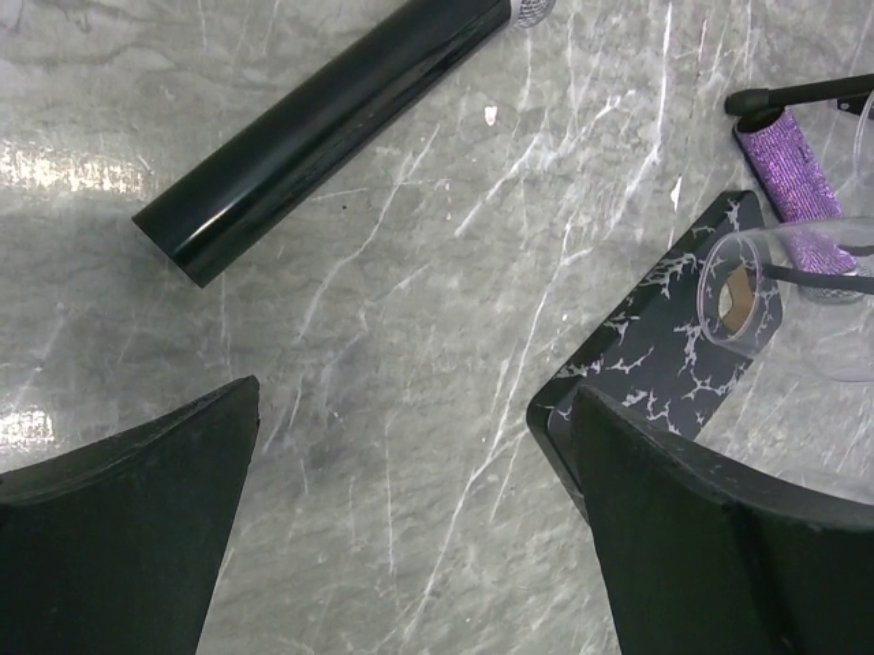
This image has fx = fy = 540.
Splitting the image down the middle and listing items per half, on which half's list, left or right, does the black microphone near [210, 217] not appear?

right

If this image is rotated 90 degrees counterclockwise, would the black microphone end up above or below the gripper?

below

